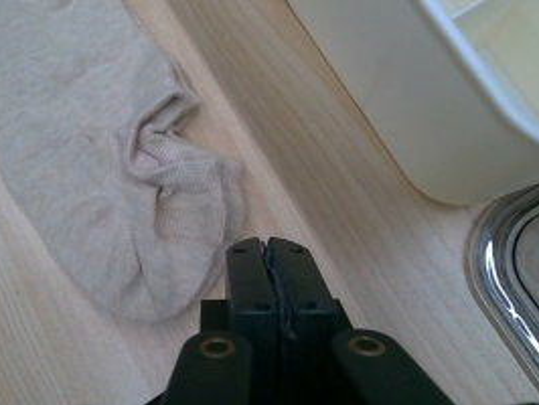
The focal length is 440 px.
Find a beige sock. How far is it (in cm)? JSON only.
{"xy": [126, 197], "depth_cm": 18.4}
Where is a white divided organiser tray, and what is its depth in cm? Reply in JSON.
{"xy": [481, 116], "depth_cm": 10.9}
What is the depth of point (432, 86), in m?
0.121
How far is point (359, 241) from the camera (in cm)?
17.6
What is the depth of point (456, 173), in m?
0.140
